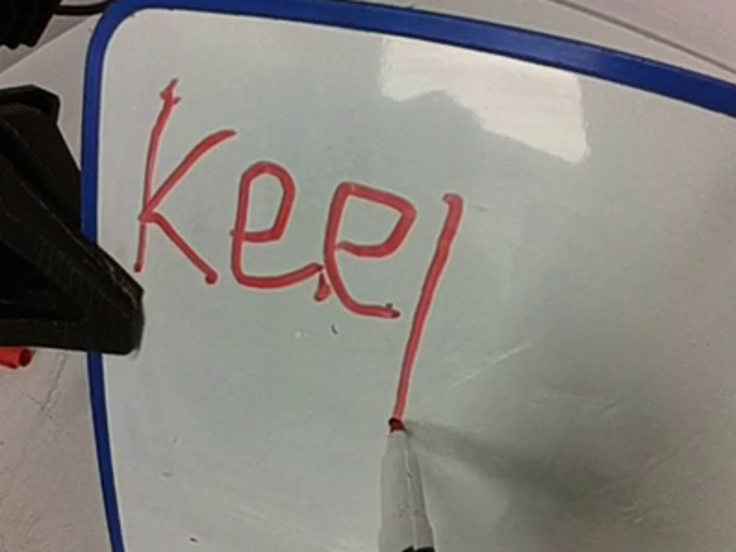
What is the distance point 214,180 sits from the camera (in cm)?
14.3

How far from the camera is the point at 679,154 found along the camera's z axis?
10.4 centimetres

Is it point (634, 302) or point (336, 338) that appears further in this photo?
point (336, 338)

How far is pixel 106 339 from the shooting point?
164 millimetres

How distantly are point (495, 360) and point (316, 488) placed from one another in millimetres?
62

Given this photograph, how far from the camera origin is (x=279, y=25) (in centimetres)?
12.5

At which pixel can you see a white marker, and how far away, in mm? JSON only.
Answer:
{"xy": [406, 534], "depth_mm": 106}

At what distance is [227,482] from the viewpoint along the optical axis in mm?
171

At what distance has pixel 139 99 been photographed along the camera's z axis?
143 millimetres

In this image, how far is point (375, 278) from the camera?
135 mm

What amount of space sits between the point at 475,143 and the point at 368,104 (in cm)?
2.3

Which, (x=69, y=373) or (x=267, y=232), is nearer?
(x=267, y=232)

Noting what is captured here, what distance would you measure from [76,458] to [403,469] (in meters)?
0.215

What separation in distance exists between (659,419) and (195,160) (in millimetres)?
116

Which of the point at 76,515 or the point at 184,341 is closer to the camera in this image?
the point at 184,341

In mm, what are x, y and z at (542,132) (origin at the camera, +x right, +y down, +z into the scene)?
(32, -27, 113)

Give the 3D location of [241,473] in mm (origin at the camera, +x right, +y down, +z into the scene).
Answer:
(-35, 54, 167)

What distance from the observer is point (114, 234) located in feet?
0.521
